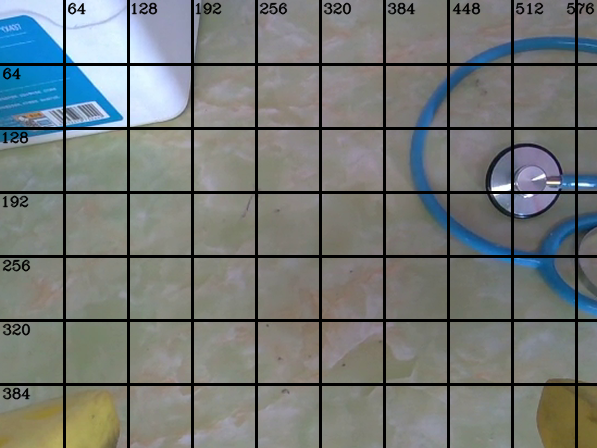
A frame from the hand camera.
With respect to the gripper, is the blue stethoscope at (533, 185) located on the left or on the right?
right

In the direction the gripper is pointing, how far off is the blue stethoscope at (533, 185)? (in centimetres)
~17.4 cm

